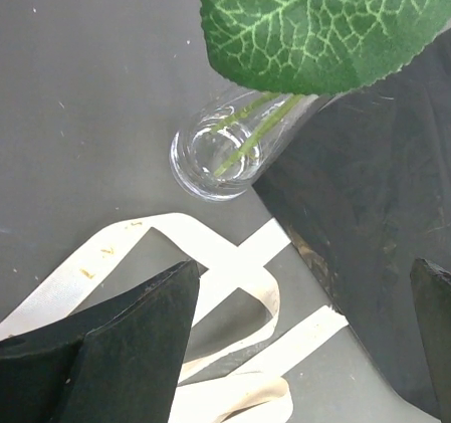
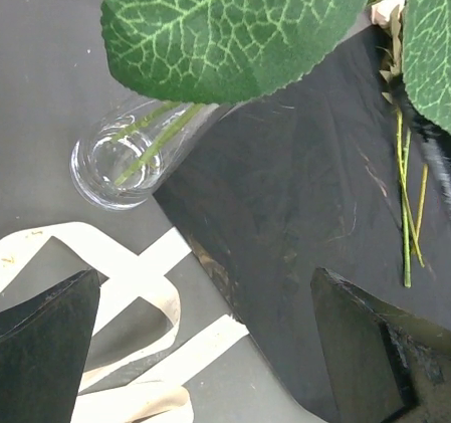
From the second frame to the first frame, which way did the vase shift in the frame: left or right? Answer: right
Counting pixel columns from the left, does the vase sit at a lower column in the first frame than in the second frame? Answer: no
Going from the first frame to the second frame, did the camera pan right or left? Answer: right
